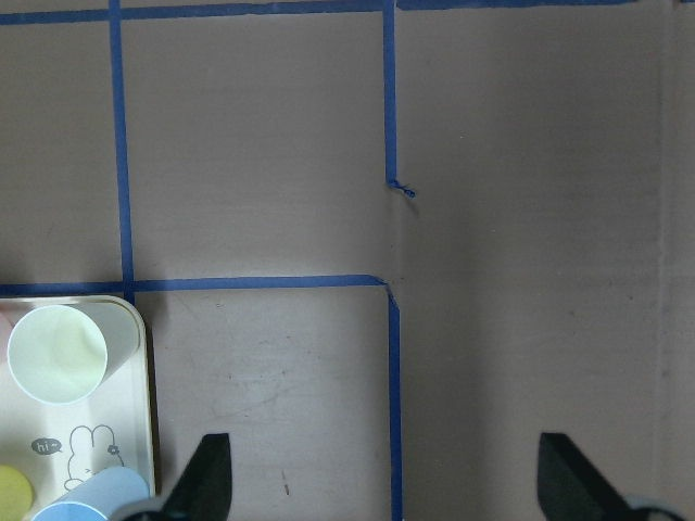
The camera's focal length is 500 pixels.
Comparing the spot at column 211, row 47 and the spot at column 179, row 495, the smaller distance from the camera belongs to the spot at column 179, row 495.
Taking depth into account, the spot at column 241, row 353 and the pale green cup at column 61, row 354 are 15.3 centimeters apart.
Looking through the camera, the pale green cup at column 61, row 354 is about 43.6 centimeters away.
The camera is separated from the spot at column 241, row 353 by 46.2 centimeters.
